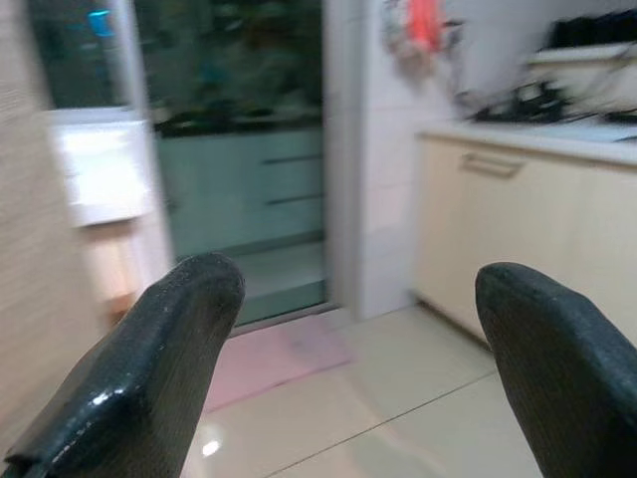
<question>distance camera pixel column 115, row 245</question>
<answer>23.7 inches.</answer>
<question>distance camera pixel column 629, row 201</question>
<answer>34.9 inches.</answer>
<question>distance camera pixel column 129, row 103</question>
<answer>40.3 inches.</answer>
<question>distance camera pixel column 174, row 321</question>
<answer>2.7 inches.</answer>
